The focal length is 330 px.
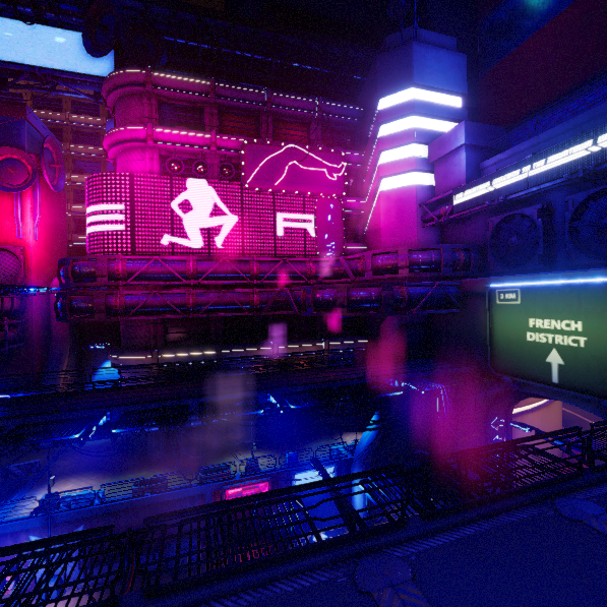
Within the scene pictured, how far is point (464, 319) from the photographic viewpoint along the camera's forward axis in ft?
76.1

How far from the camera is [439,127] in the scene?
29799mm

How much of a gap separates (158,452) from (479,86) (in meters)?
45.5

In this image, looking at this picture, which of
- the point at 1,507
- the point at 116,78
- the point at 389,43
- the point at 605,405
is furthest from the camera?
the point at 389,43

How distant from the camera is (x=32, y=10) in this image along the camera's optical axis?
2971 centimetres

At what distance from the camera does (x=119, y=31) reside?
26.8m

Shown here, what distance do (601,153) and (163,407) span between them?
24396 mm

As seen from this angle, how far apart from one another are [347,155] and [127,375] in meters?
28.8

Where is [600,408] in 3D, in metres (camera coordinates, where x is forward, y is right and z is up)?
(15.44, 14.06, -4.94)

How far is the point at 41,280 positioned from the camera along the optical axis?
33.2 m

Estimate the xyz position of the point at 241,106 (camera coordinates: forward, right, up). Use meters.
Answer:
(29.56, -5.69, 18.16)

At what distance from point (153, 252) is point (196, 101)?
1439cm

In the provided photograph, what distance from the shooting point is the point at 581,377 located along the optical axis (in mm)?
15583

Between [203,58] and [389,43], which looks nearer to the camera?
[389,43]

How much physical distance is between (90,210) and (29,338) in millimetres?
15121

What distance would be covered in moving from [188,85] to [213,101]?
2189mm

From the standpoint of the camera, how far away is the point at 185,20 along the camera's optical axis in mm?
32764

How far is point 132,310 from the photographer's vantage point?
78.5 feet

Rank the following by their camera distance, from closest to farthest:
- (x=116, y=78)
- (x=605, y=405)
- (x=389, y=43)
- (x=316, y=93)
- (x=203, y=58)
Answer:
(x=605, y=405) → (x=116, y=78) → (x=389, y=43) → (x=203, y=58) → (x=316, y=93)

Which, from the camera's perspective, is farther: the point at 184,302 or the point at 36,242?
the point at 36,242

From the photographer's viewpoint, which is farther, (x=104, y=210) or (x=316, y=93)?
(x=316, y=93)

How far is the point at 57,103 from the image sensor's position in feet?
164

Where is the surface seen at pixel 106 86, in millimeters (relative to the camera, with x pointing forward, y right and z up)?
(27493, -16844, 18526)
